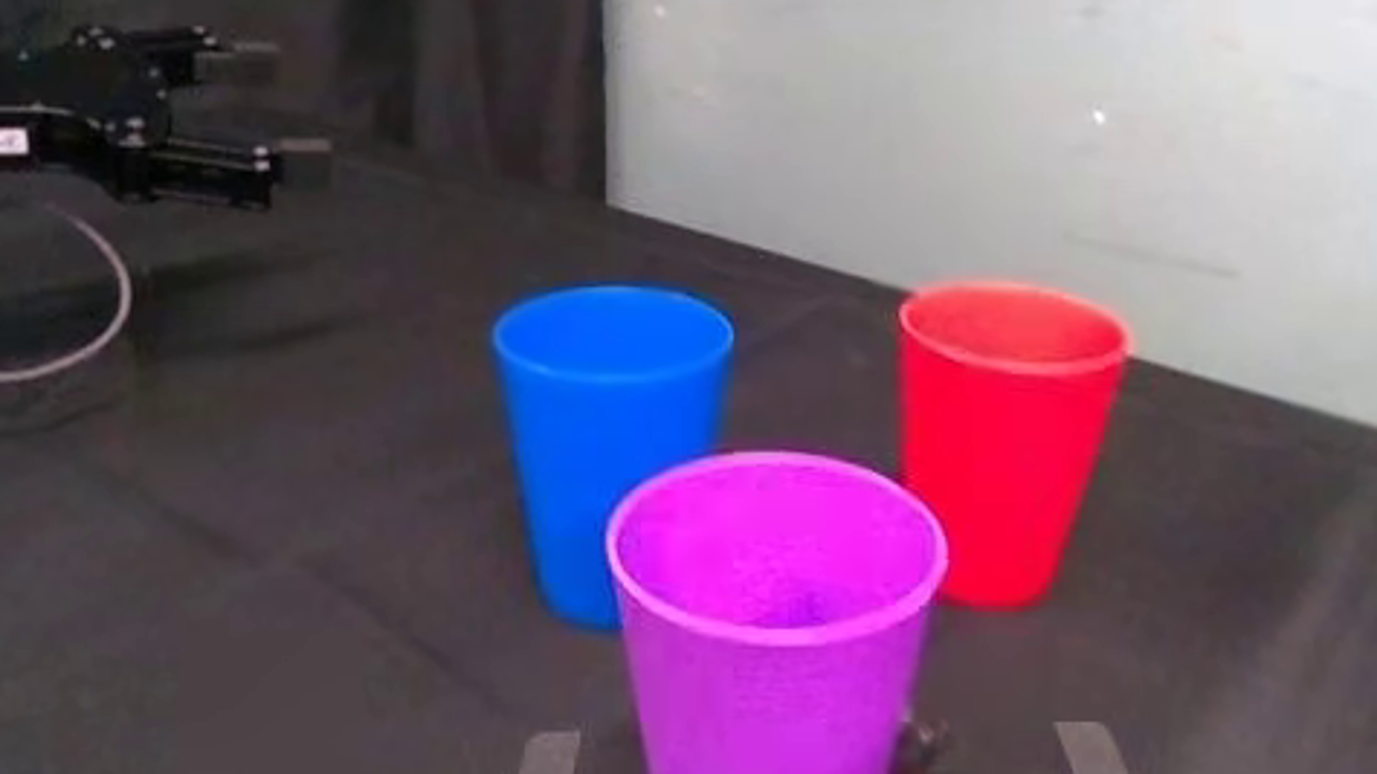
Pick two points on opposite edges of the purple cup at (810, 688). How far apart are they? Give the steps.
Actual size ≈ 5.2 cm
Endpoints: (633, 688), (914, 688)
Apparent size = 914 - 633 = 281 px
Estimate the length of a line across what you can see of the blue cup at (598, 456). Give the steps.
Actual size ≈ 5.5 cm
Endpoints: (518, 472), (720, 433)
Apparent size = √((720 - 518)² + (472 - 433)²) = 206 px
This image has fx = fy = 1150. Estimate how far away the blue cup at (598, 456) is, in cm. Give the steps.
Depth = focal length × actual size / apparent size = 1150 × 5.5 / 206 = 30.7 cm
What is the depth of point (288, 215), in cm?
65.2
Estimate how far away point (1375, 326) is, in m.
0.714
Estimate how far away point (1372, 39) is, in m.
0.665
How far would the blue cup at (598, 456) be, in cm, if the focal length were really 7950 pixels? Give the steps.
Depth = focal length × actual size / apparent size = 7950 × 5.5 / 206 = 212.3 cm
